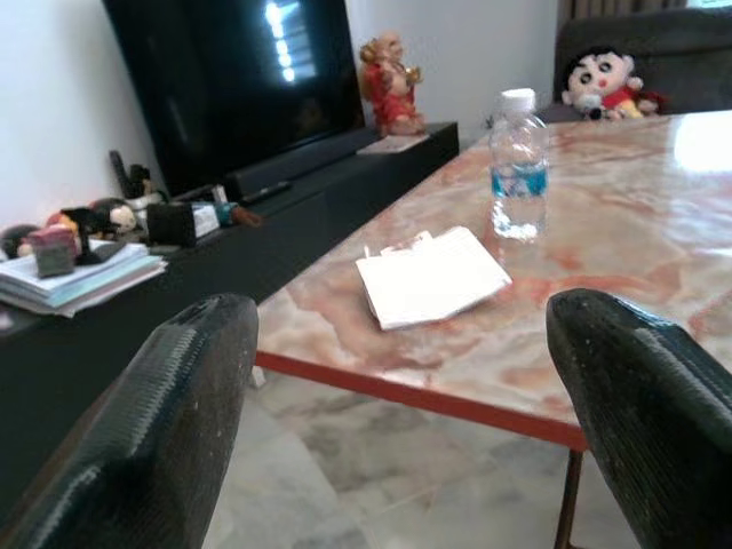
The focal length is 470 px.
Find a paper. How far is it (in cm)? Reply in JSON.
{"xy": [431, 277], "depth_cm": 40.0}
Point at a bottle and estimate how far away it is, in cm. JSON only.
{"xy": [518, 165], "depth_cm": 44.9}
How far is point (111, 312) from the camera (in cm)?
96.1
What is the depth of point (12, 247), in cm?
109.6
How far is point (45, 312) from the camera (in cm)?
87.7
